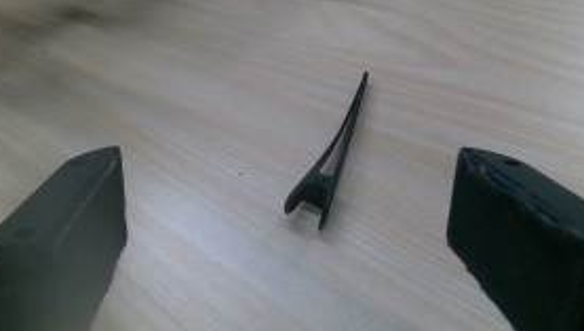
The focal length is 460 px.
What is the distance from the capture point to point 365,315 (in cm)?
14.5

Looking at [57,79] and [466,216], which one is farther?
[57,79]

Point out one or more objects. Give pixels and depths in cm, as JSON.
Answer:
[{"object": "tweezers", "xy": [338, 146], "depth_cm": 18.8}]

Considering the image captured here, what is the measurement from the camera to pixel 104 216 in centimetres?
8.1

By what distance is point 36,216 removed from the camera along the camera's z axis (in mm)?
66

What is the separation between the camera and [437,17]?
231 mm

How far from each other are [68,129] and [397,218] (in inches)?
6.08

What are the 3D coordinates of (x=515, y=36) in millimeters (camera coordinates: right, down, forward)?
(101, -59, 216)

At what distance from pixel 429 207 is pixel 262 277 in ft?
0.206

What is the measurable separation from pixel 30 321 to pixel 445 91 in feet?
0.586

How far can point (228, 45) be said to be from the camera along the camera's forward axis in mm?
236

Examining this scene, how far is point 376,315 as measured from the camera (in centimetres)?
14.5

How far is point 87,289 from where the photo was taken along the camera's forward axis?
0.075 m

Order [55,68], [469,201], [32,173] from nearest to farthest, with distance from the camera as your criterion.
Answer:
1. [469,201]
2. [32,173]
3. [55,68]

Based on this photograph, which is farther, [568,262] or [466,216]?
[466,216]

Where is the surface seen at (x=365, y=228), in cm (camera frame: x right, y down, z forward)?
(2.5, 2.2, 16.3)

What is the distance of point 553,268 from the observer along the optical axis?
0.242 feet

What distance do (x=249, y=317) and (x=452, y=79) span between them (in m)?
0.132
